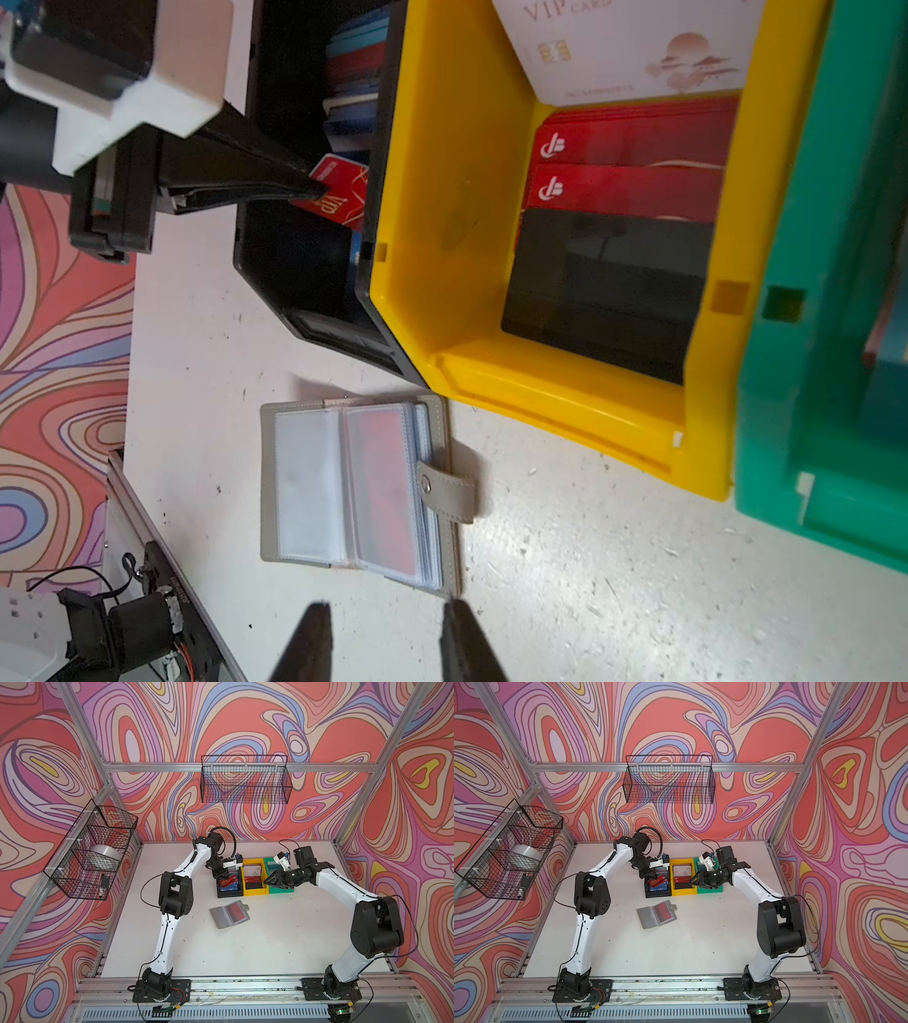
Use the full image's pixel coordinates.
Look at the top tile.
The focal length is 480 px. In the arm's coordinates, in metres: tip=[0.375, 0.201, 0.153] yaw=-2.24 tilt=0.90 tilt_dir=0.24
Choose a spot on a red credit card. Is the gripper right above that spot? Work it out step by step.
Red credit card: pixel (385, 490)
Where the gripper would land: (641, 499)
Error right in the image ≈ -0.142 m
Error up in the image ≈ -0.018 m
Image right, in the arm's axes = (cos(yaw), sin(yaw)) = (cos(-2.24), sin(-2.24)) = (-0.620, -0.784)
Image up, in the arm's axes = (-sin(yaw), cos(yaw)) = (0.784, -0.620)
Move = error right × image right + error up × image up = -0.142 × (-0.620, -0.784) + (-0.018) × (0.784, -0.620) = (0.074, 0.122) m
New position = tip + move = (0.375, 0.201) + (0.074, 0.122) = (0.449, 0.323) m
Length of the move = √(0.074² + 0.122²) = 0.143 m
Lined up (within 0.02 m)? 0.143 ≥ 0.02, so no
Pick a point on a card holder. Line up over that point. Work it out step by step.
Card holder: pixel (305, 490)
Where the gripper would land: (641, 499)
Error right in the image ≈ -0.213 m
Error up in the image ≈ -0.029 m
Image right, in the arm's axes = (cos(yaw), sin(yaw)) = (cos(-2.24), sin(-2.24)) = (-0.620, -0.784)
Image up, in the arm's axes = (-sin(yaw), cos(yaw)) = (0.784, -0.620)
Move = error right × image right + error up × image up = -0.213 × (-0.620, -0.784) + (-0.029) × (0.784, -0.620) = (0.109, 0.185) m
New position = tip + move = (0.375, 0.201) + (0.109, 0.185) = (0.484, 0.386) m
Length of the move = √(0.109² + 0.185²) = 0.215 m
Lined up to begin with (within 0.02 m)? 0.215 ≥ 0.02, so no
